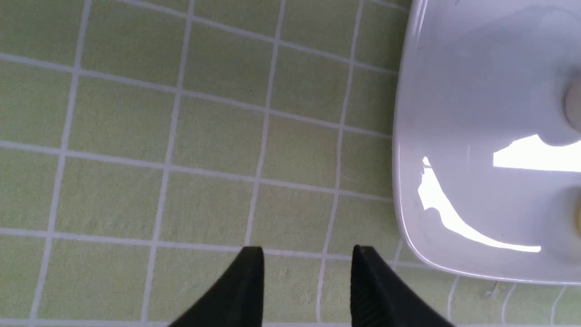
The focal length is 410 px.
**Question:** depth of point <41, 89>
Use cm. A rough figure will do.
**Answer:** 19 centimetres

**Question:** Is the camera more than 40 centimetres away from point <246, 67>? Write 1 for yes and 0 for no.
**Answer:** 0

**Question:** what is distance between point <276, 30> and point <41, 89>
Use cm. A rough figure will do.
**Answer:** 12 centimetres

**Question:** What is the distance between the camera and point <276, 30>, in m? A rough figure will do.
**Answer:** 0.23 metres

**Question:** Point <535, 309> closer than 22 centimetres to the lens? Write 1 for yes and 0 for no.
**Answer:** 0

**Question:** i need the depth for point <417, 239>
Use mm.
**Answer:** 245 millimetres

